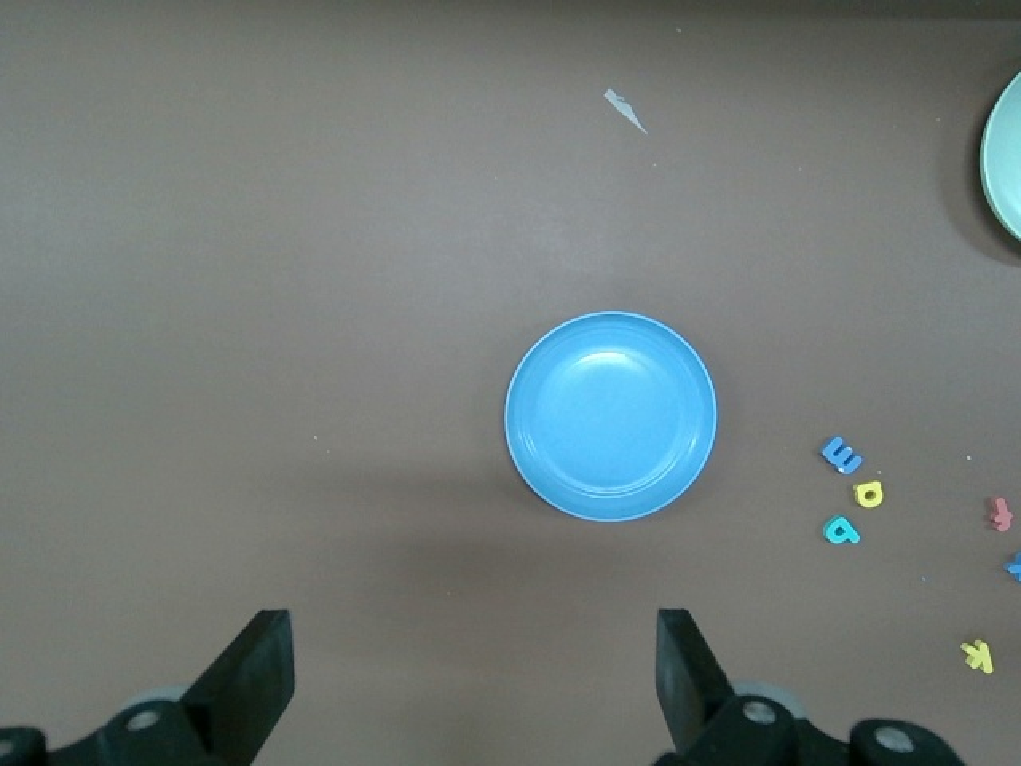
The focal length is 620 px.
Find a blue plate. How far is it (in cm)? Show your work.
Location: (610, 415)
Edge pixels: (504, 416), (717, 416)
Span in the image = 717 - 504 = 213 px
Actual span ≈ 19.7 cm
Depth = focal length × actual span / span in the image = 620 × 19.7 / 213 = 57.3 cm
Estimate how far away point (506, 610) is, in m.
0.614
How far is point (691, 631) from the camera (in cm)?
13.6
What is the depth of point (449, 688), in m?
0.620
